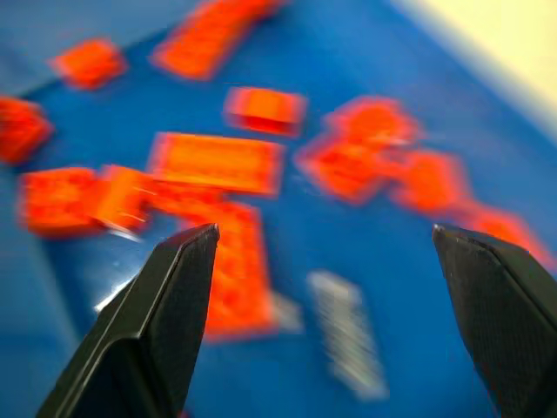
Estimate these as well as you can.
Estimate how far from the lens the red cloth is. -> This photo doesn't show any red cloth.
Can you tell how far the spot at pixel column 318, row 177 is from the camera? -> It's about 0.186 m away.
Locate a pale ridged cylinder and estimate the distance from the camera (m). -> column 347, row 344, 0.148 m
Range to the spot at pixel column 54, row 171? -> It's 0.174 m away.
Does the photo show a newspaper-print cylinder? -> no
